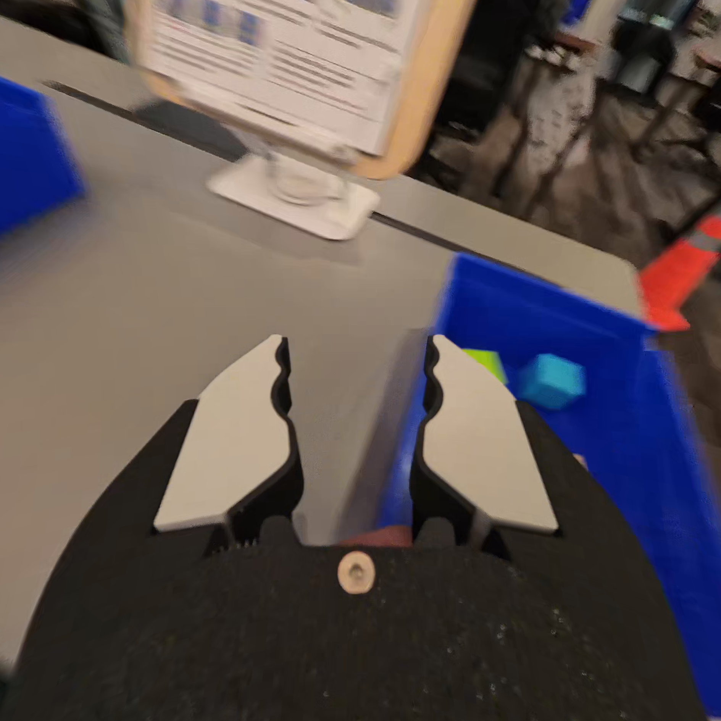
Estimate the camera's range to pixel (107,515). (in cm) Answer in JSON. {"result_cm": 6.1}
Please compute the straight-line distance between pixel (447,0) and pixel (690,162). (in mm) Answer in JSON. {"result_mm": 4992}
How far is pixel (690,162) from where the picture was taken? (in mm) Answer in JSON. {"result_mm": 3340}
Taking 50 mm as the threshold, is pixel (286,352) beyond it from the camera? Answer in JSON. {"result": true}
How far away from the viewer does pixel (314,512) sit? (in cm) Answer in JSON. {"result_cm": 25.6}
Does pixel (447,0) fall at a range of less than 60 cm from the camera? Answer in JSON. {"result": true}
